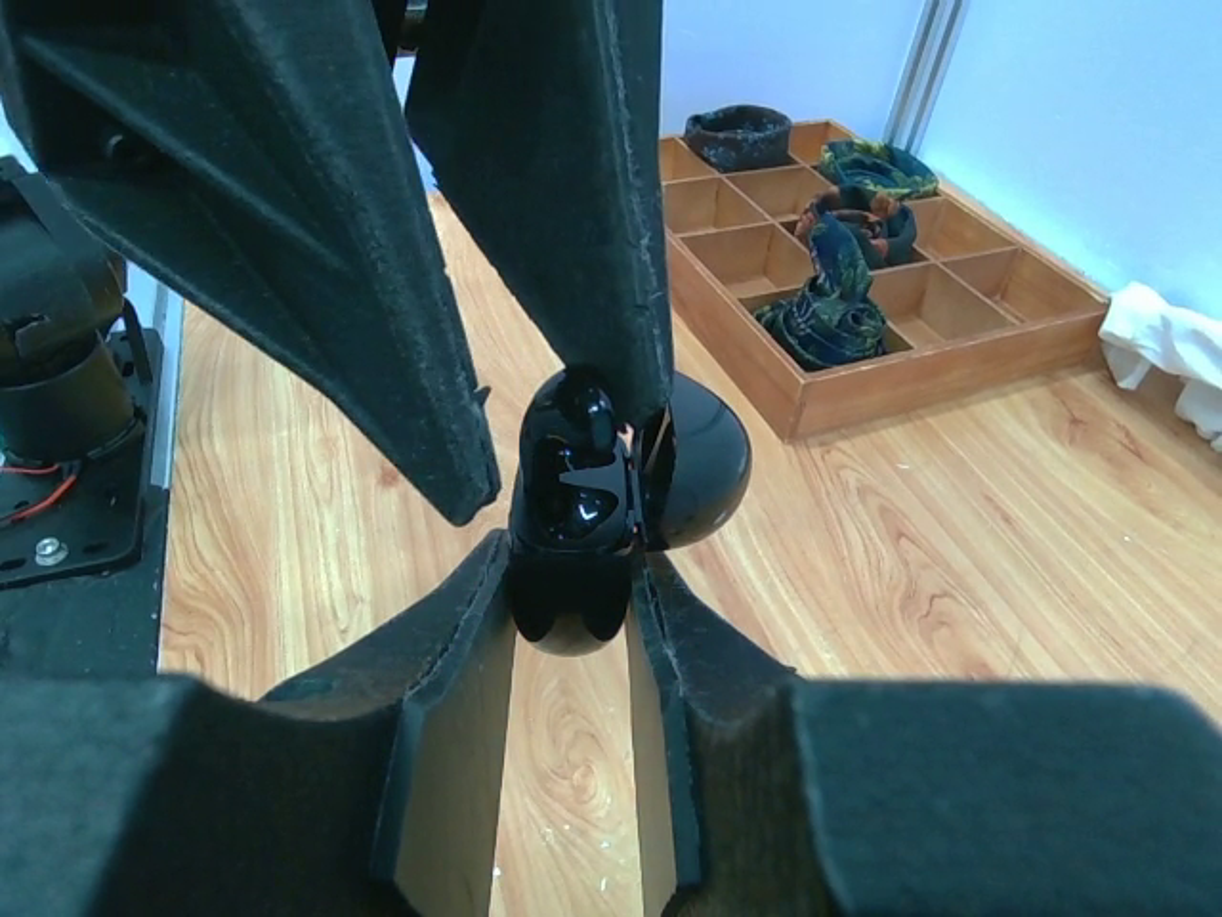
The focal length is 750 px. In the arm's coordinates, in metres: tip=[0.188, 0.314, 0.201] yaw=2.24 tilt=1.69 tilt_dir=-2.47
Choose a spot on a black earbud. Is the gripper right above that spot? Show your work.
Black earbud: pixel (600, 501)
Going straight down, the gripper lands at: (573, 551)
Offset right in the image ≈ 0.003 m
Offset up in the image ≈ -0.015 m (as if seen from straight overhead; perspective puts the point's pixel above the landing spot)
Image right, in the arm's axes = (cos(yaw), sin(yaw)) = (cos(2.24), sin(2.24)) = (-0.620, 0.784)
Image up, in the arm's axes = (-sin(yaw), cos(yaw)) = (-0.784, -0.620)
Move = offset right · image right + offset up · image up = 0.003 · (-0.620, 0.784) + (-0.015) · (-0.784, -0.620) = (0.010, 0.012) m
Goal = tip + move = (0.188, 0.314) + (0.010, 0.012) = (0.198, 0.326) m
Distance to move = √(0.010² + 0.012²) = 0.016 m
Lined up (within 0.02 m)? 0.016 < 0.02, so yes
